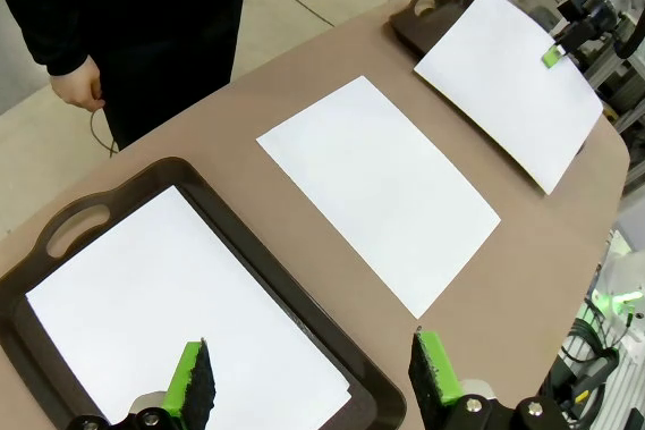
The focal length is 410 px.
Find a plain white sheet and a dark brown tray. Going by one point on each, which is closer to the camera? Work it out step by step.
Plain white sheet: pixel (401, 205), depth ≈ 51.4 cm
Dark brown tray: pixel (362, 427), depth ≈ 40.5 cm
Compare the depths: 40.5 < 51.4
Closer to the camera: dark brown tray
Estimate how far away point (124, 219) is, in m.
0.428
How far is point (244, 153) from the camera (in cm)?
49.1
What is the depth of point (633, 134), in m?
1.753
